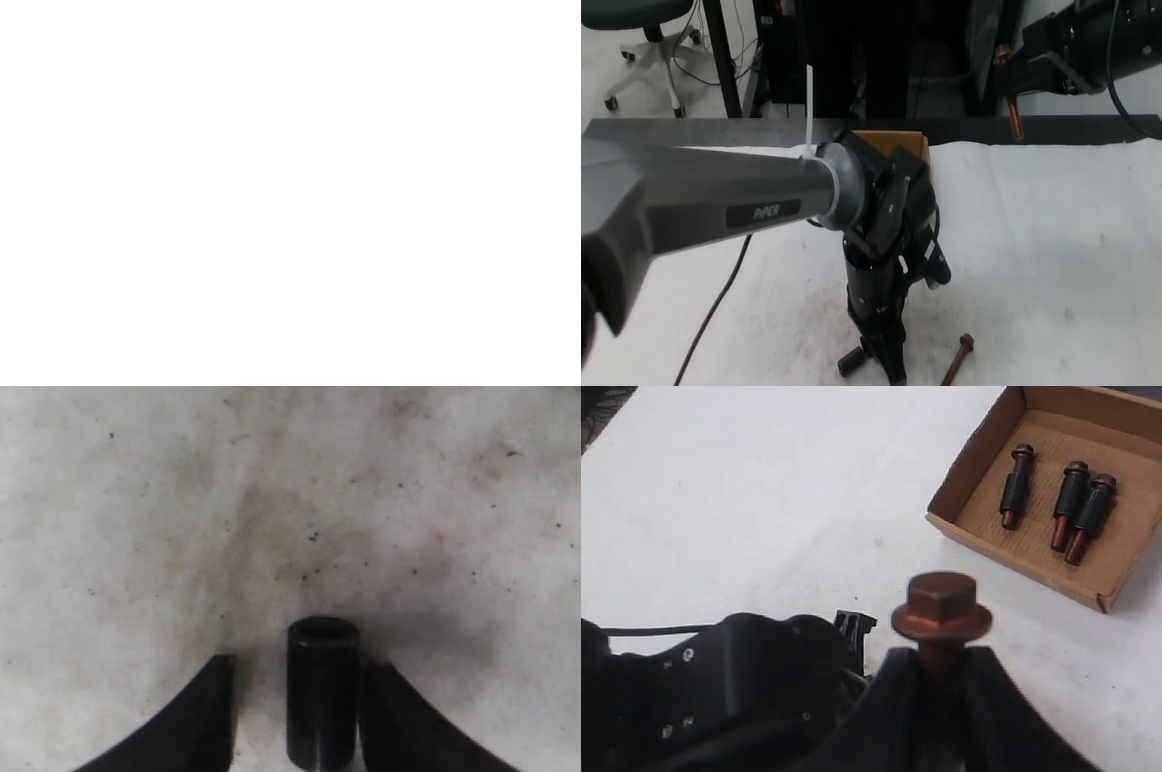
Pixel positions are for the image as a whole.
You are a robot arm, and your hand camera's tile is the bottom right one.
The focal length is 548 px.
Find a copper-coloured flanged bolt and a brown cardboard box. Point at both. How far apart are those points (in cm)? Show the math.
Copper-coloured flanged bolt: pixel (940, 610), depth ≈ 10.3 cm
Brown cardboard box: pixel (1131, 447), depth ≈ 43.9 cm
Difference in the image plane ≈ 17.3 cm
Depth difference = 43.9 − 10.3 = 33.6 cm
Total distance = √(difference in the image plane² + depth difference²) = √(17.3² + 33.6²) = 37.8 cm
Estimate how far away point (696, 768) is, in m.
0.214
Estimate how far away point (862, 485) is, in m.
0.523
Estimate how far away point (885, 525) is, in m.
0.492
